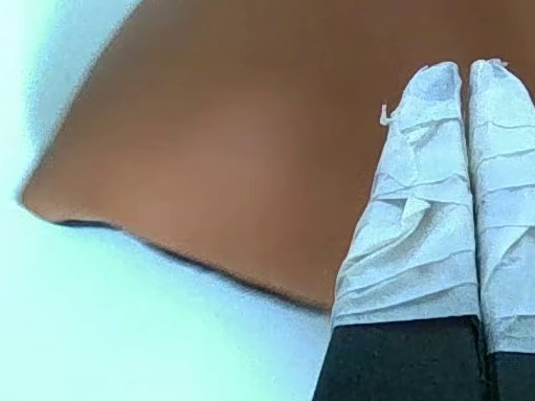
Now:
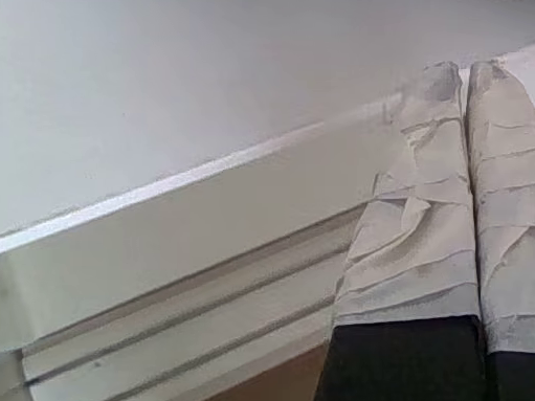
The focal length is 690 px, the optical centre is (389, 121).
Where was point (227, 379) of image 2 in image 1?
out of view
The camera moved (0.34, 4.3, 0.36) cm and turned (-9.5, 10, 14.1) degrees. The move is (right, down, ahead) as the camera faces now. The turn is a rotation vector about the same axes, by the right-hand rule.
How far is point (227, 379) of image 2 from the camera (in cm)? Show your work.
Same point in image 1: out of view, so can't triangulate
Depth by eye ≈ 64.7 cm
